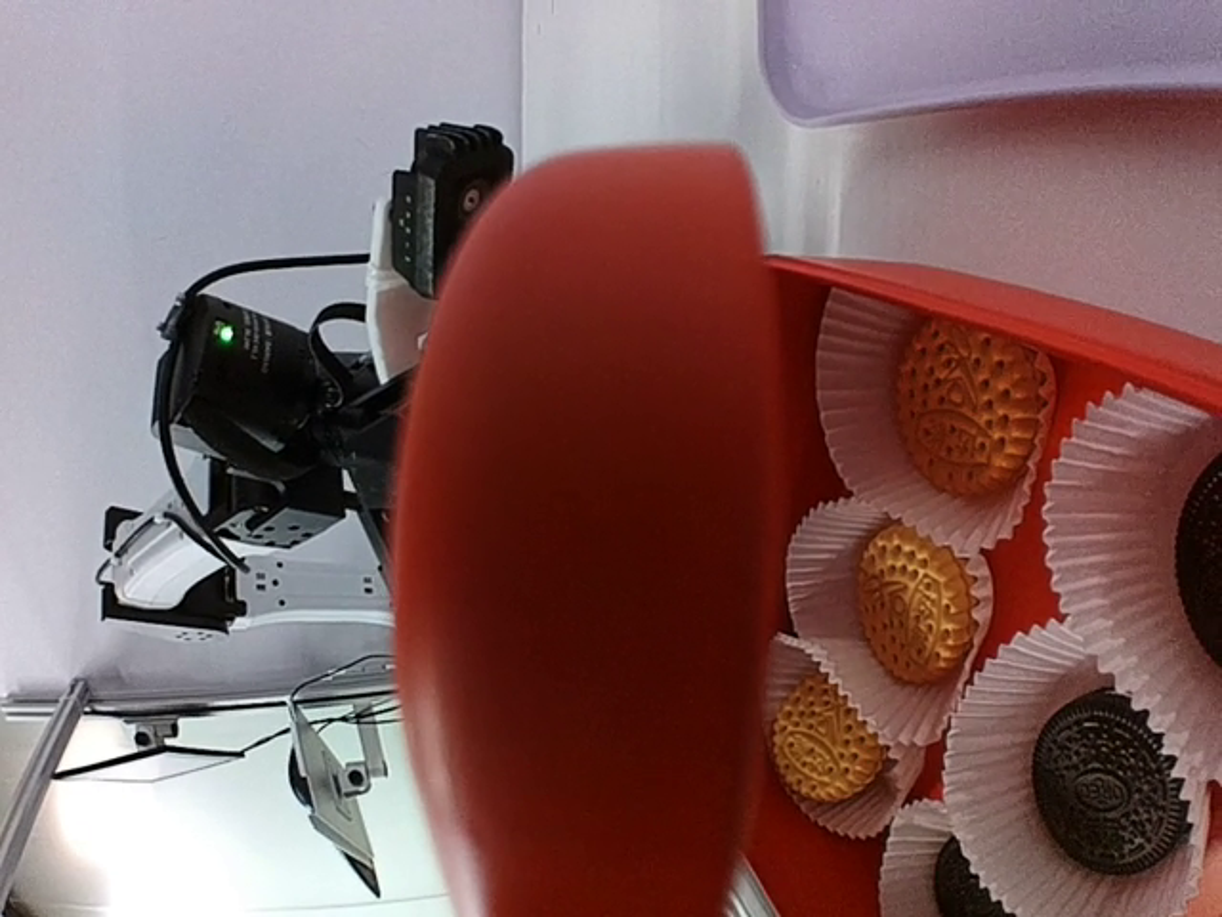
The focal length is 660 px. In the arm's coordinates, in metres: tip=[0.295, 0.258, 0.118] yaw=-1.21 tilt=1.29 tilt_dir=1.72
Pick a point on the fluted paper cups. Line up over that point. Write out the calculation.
Fluted paper cups: pixel (1117, 488)
Where the gripper would land: (1025, 652)
Offset right in the picture: about 0.013 m
Offset up in the picture: about 0.042 m
Picture right, in the arm's axes = (cos(yaw), sin(yaw)) = (cos(-1.21), sin(-1.21)) = (0.353, -0.936)
Picture up, in the arm's axes = (-sin(yaw), cos(yaw)) = (0.936, 0.353)
Move = offset right * picture right + offset up * picture up = 0.013 * (0.353, -0.936) + 0.042 * (0.936, 0.353) = (0.044, 0.003) m
New position = tip + move = (0.295, 0.258) + (0.044, 0.003) = (0.339, 0.261) m
Length of the move = sqrt(0.044^2 + 0.003^2) = 0.044 m
Lined up before the move (within 0.02 m)? 0.044 >= 0.02, so no
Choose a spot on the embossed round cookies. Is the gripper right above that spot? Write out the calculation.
Embossed round cookies: pixel (917, 604)
Where the gripper would land: (1025, 652)
Offset right in the picture: about -0.047 m
Offset up in the picture: about -0.011 m (measured in the arm's xy plane; from this camera angle, the point appears above the landing spot)
Picture right, in the arm's axes = (cos(yaw), sin(yaw)) = (cos(-1.21), sin(-1.21)) = (0.353, -0.936)
Picture up, in the arm's axes = (-sin(yaw), cos(yaw)) = (0.936, 0.353)
Move = offset right * picture right + offset up * picture up = -0.047 * (0.353, -0.936) + (-0.011) * (0.936, 0.353) = (-0.027, 0.040) m
New position = tip + move = (0.295, 0.258) + (-0.027, 0.040) = (0.268, 0.298) m
Length of the move = sqrt((-0.027)^2 + 0.040^2) = 0.048 m
Lined up (within 0.02 m)? 0.048 >= 0.02, so no
